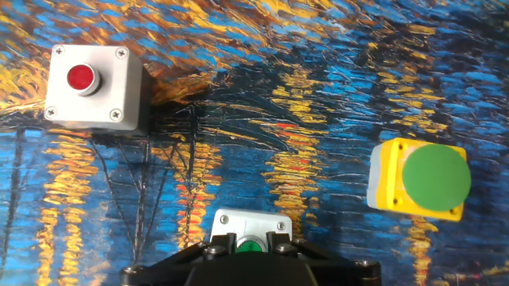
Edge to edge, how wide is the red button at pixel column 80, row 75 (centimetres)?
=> roughly 2.4 cm
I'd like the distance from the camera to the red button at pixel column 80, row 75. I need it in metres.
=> roughly 0.325 m
